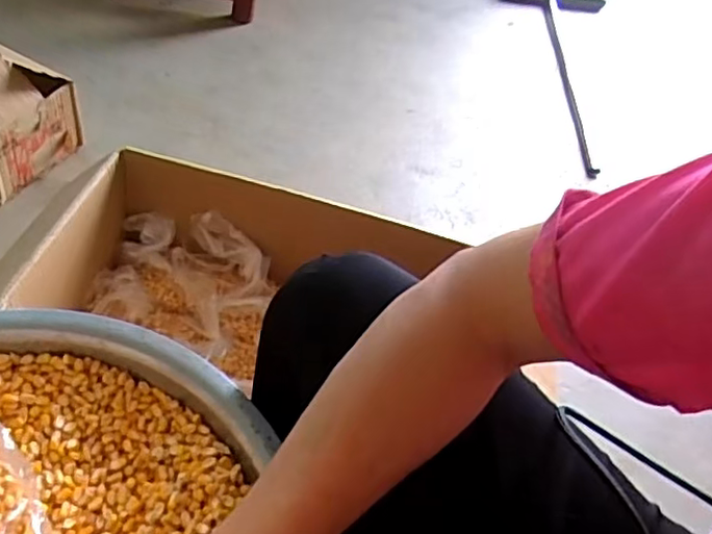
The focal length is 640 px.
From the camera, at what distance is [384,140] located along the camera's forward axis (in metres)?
1.23

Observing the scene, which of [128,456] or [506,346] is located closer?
[506,346]

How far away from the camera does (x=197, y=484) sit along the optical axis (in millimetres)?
474

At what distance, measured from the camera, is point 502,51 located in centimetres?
149.5

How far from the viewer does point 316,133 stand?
1.23m

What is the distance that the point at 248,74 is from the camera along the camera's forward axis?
54.85 inches

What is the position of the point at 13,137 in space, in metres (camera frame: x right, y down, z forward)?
(-0.520, -0.195, 0.905)

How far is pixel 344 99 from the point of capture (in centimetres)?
126.3

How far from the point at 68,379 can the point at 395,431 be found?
0.940ft

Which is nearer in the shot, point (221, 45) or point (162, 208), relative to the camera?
point (162, 208)

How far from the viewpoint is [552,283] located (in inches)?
12.69

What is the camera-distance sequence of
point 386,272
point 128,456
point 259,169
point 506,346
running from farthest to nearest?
point 259,169 > point 128,456 > point 386,272 > point 506,346

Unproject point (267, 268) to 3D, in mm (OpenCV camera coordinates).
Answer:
(-121, 0, 856)

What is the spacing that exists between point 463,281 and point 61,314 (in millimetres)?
331

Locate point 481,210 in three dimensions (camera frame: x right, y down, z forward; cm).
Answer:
(21.1, -9.9, 113.0)

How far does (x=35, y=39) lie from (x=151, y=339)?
98.9cm

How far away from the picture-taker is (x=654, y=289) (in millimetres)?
284

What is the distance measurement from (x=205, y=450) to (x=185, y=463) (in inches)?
0.71

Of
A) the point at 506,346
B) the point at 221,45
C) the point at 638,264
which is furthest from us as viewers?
the point at 221,45

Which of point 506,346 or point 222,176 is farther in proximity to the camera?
point 222,176

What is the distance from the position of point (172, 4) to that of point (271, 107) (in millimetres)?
383

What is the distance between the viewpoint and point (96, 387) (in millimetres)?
508

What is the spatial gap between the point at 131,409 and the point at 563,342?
341mm
